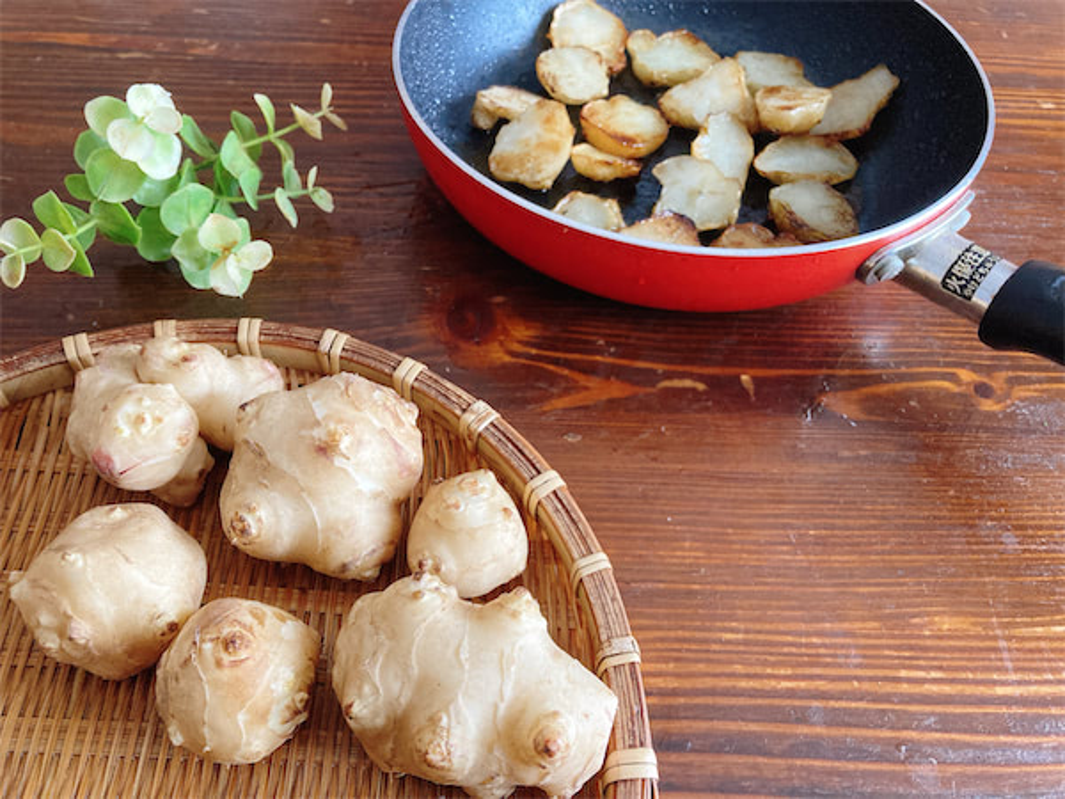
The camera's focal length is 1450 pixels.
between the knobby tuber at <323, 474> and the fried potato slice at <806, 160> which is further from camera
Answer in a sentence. The more distant is the fried potato slice.
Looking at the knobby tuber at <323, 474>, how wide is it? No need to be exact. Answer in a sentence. It's about 55 millimetres across.
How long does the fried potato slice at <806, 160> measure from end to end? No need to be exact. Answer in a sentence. I make the fried potato slice at <806, 160> about 36 millimetres.
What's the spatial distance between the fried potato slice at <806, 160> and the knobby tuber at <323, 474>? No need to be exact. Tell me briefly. 222 millimetres
